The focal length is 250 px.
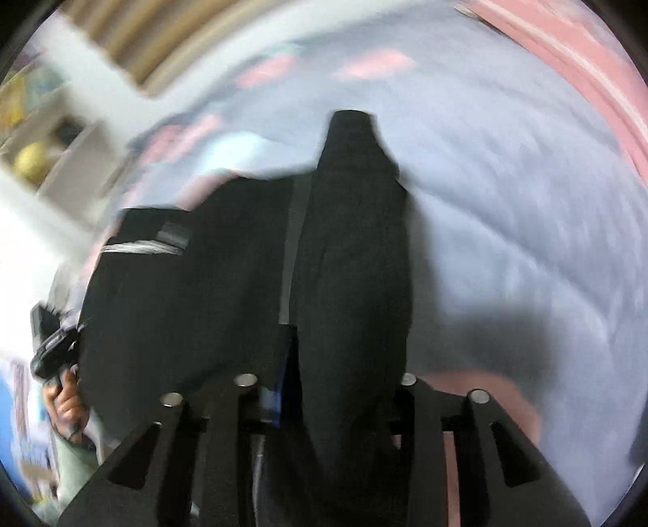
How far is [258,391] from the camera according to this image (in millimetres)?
80

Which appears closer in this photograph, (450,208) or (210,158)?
(450,208)

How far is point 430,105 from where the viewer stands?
0.798 feet

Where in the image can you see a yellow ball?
(30, 162)

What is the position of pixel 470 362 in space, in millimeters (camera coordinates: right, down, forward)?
(89, 56, 127)

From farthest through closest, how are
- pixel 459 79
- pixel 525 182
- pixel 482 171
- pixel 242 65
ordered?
pixel 242 65, pixel 459 79, pixel 482 171, pixel 525 182

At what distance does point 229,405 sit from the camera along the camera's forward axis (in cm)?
6.7

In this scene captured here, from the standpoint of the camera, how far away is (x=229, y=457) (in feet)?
0.15

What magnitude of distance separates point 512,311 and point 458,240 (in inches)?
2.61

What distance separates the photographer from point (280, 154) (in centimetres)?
32.4

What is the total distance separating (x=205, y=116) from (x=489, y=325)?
0.91m

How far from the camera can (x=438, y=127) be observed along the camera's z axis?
0.730ft

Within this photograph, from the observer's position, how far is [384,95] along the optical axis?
0.947 ft

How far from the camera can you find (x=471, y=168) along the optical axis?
18.4 centimetres

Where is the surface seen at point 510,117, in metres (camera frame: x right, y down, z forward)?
(0.210, -0.173, 0.181)

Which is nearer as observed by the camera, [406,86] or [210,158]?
[406,86]

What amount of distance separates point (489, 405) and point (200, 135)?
795 millimetres

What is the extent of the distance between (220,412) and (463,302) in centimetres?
14.9
